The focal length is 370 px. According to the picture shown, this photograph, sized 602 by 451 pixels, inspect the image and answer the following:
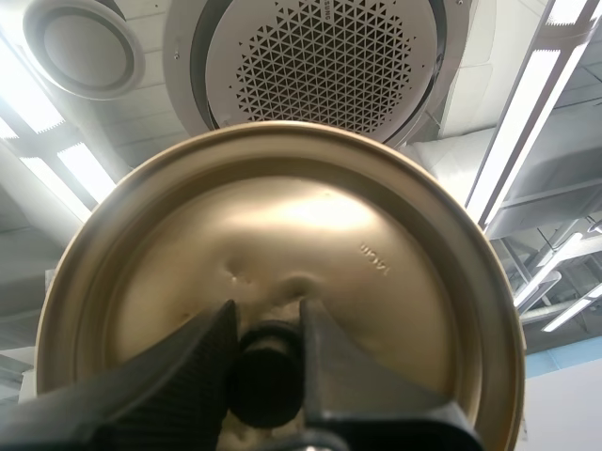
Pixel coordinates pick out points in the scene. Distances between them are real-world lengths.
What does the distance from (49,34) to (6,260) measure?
1371 mm

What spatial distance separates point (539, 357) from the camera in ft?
11.215

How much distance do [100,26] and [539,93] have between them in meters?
1.306

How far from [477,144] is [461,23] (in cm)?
98.6

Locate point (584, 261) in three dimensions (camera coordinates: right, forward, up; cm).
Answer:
(245.9, 321.5, -33.1)

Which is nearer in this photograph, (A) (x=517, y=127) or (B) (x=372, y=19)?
(B) (x=372, y=19)

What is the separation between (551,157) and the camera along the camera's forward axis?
159.4 centimetres

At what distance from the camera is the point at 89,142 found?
4.119 ft

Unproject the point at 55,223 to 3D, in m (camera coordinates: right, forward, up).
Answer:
(-1.137, 1.637, 0.006)

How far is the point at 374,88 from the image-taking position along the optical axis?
3.347 feet

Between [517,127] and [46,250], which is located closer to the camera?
[517,127]

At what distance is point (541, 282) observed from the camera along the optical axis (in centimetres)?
254.8

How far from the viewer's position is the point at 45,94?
105.5 cm

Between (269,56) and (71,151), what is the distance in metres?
0.767

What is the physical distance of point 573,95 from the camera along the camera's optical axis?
181.0 centimetres

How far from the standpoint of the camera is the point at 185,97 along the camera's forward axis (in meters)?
0.913

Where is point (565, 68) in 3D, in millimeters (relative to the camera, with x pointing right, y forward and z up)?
(798, 1120, 485)

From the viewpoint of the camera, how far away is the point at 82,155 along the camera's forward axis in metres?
1.224

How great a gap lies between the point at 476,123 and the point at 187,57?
1.444m

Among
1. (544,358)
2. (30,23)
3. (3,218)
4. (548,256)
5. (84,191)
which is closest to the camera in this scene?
(30,23)

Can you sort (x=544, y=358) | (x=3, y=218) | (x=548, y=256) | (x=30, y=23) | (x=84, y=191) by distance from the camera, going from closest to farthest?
(x=30, y=23), (x=84, y=191), (x=3, y=218), (x=548, y=256), (x=544, y=358)

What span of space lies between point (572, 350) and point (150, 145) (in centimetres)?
399.5

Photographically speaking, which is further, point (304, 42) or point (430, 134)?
point (430, 134)
